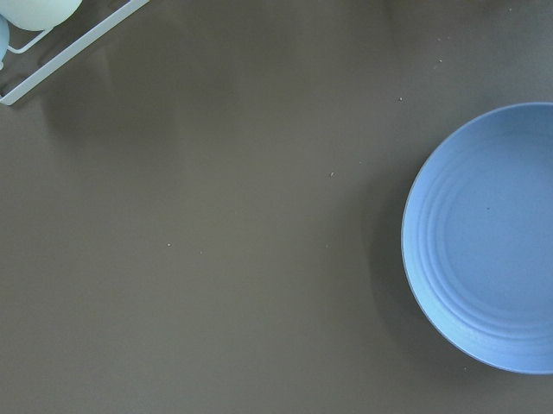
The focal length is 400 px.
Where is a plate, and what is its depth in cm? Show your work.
Pixel: (488, 241)
Edge pixels: (476, 117), (476, 360)
Size in the image = 360 - 117 = 243 px
Physical size ≈ 20.5 cm
Depth = focal length * physical size / size in the image = 400 * 20.5 / 243 = 33.7 cm
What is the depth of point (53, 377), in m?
0.37
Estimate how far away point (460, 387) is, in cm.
36.5
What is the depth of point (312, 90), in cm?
36.3
